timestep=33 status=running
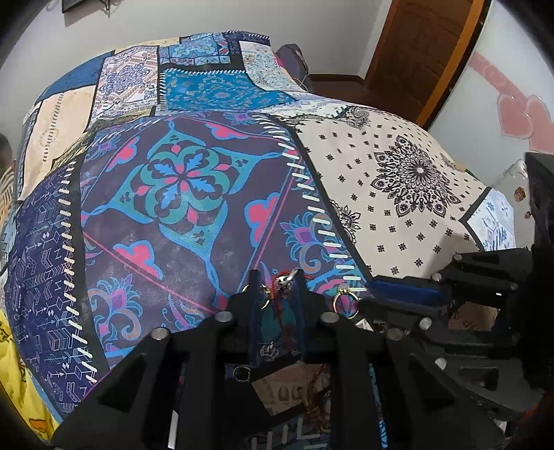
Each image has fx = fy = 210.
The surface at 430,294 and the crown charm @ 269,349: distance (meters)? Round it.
0.10 m
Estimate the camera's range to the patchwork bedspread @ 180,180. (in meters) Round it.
0.14 m
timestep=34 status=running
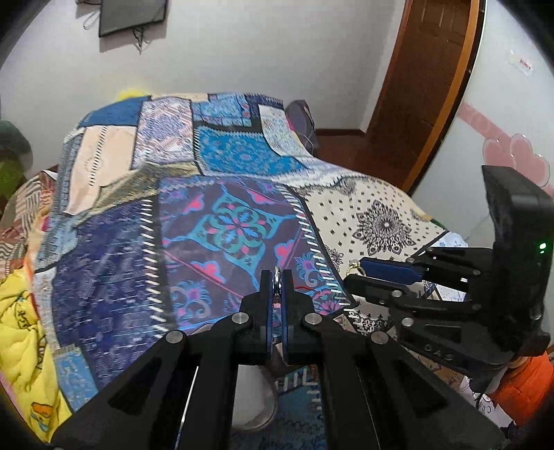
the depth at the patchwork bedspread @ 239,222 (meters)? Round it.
0.26 m
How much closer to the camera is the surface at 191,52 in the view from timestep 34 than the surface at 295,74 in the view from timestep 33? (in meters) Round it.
0.21 m
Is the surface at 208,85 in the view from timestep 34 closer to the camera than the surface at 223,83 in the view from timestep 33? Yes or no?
no
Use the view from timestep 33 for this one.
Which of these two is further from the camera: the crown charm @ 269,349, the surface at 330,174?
the surface at 330,174
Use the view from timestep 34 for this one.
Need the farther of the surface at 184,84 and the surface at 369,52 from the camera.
the surface at 369,52
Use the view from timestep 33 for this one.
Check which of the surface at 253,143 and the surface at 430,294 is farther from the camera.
the surface at 253,143
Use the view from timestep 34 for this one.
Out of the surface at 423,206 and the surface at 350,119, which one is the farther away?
the surface at 350,119
